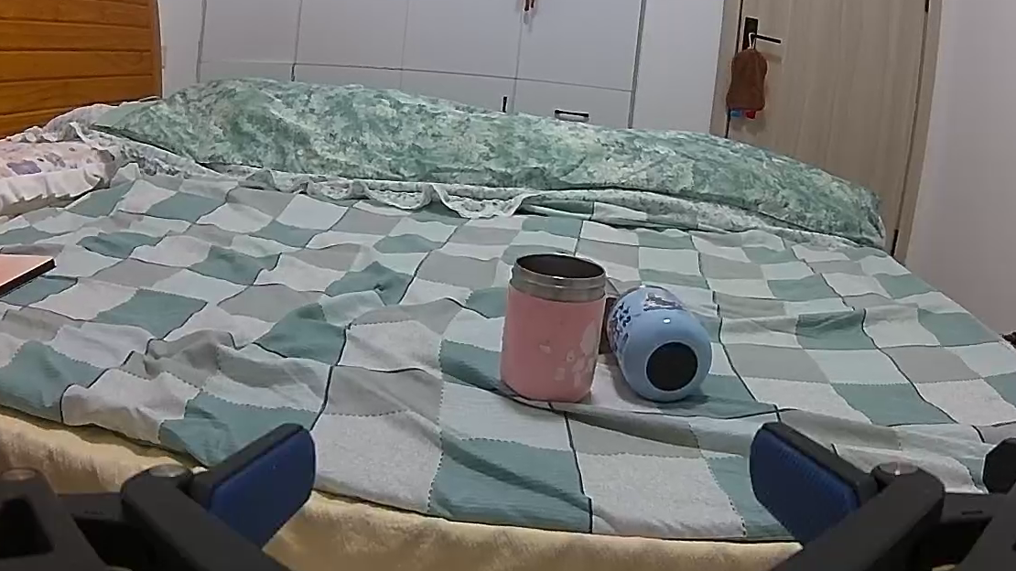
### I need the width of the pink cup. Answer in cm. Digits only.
7.7

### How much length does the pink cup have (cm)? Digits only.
12.4

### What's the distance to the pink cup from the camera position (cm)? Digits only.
52.9

